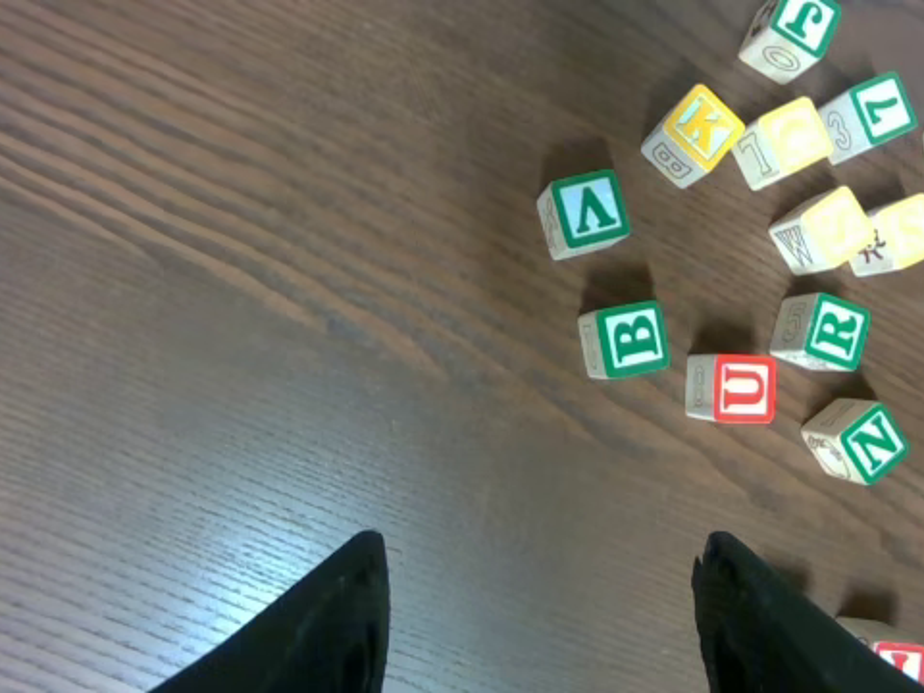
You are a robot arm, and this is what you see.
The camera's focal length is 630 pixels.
**Question:** Is the wooden cube near <851, 434>'s pixel column index in the image lower than the block near <690, 143>'s?
**Answer:** no

**Question:** If the camera pans left, will the block near <690, 143> drift toward the middle of the frame?
**Answer:** no

